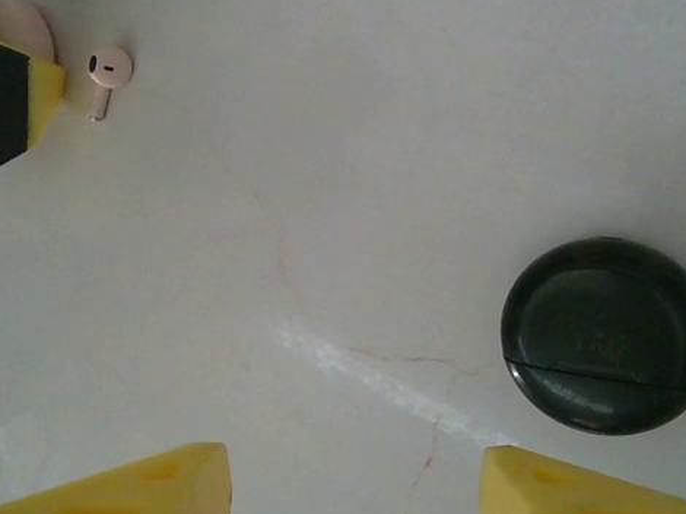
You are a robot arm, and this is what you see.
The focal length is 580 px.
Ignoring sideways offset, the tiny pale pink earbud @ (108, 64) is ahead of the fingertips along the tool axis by 15.4 cm.
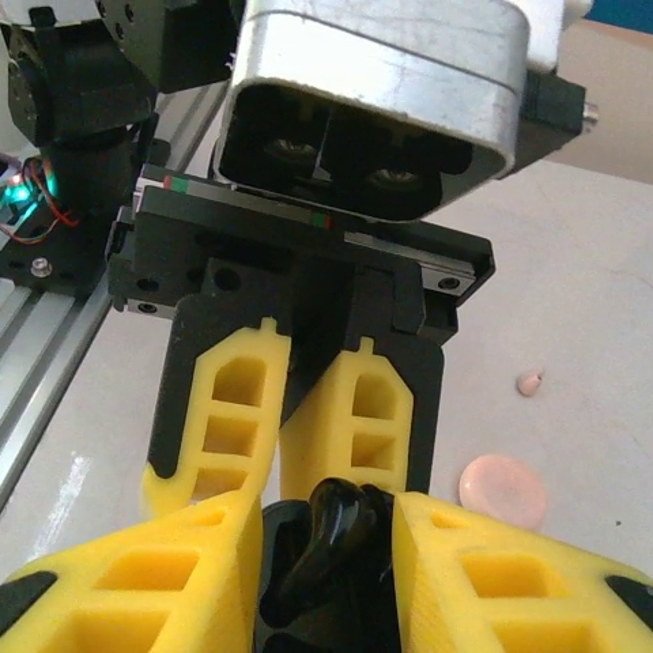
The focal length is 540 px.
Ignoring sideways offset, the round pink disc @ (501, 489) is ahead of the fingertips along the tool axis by 16.1 cm.
